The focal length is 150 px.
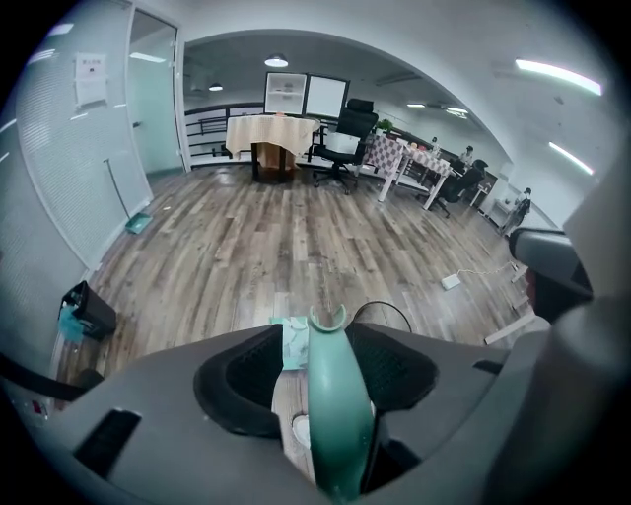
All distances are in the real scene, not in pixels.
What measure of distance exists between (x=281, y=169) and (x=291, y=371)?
75.96 inches

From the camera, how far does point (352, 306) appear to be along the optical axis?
0.783m

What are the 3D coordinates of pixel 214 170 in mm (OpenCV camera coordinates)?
(-1565, -1269, 1846)

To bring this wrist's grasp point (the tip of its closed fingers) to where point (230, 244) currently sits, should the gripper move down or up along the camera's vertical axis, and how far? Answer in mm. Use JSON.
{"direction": "up", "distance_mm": 113}

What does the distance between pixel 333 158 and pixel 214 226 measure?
141.1 cm

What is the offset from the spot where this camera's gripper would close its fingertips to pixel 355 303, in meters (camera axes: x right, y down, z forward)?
(0.211, 0.233, 0.688)

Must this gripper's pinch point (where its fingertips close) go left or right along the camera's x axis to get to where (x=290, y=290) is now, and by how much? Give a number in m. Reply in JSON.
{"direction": "left", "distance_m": 0.151}

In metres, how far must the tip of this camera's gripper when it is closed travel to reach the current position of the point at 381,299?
0.852

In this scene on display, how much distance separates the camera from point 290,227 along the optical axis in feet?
3.791

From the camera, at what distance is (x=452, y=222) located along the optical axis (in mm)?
1974

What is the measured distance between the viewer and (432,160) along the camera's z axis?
1373mm

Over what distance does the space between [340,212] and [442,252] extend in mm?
1171

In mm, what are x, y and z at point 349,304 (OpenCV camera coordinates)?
(184, 288, 790)

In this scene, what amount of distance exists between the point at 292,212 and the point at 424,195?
2677 millimetres

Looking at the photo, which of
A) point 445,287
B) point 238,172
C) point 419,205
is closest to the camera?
point 445,287

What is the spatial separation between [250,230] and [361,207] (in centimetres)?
117.4

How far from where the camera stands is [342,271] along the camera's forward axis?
3.082ft

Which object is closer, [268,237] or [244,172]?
[268,237]

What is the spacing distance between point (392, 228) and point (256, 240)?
1276 mm

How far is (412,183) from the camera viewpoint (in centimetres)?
273.4

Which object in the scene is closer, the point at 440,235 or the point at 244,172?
the point at 440,235

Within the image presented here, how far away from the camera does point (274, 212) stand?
4.157ft

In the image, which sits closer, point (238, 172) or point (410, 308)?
point (410, 308)

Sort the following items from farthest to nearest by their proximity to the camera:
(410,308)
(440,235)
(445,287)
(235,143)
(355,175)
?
1. (355,175)
2. (440,235)
3. (235,143)
4. (445,287)
5. (410,308)

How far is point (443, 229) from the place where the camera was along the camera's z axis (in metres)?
1.691

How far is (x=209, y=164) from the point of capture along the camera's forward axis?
1935 mm

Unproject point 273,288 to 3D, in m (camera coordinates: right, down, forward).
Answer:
(-0.235, 0.197, 0.787)
